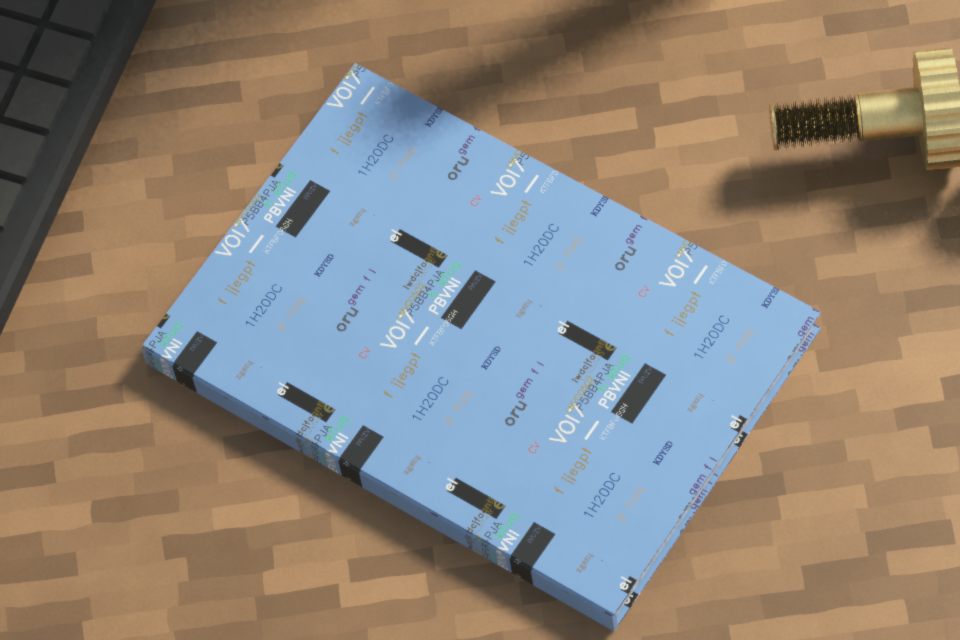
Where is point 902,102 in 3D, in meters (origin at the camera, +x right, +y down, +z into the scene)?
(0.135, -0.069, 1.342)

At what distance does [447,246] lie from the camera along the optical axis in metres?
1.348

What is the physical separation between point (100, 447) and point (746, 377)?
0.206 meters

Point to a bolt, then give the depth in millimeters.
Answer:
(886,113), 1341 millimeters

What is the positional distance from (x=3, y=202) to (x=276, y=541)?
0.482 feet

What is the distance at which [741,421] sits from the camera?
4.303 ft

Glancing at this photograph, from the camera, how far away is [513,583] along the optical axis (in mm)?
1305

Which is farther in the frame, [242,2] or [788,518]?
[242,2]

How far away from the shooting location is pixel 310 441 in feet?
4.333

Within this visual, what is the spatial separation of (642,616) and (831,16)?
223 millimetres

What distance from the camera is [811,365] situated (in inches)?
52.43

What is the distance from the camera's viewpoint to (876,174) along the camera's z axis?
1.361 m

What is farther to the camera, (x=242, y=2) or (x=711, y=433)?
(x=242, y=2)

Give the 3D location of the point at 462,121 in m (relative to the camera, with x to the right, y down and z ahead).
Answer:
(-0.006, -0.064, 1.369)

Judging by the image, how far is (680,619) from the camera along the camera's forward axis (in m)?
1.295

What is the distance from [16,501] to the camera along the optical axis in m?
1.331

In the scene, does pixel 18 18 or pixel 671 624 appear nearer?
pixel 671 624

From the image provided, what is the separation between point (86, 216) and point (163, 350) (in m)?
0.064
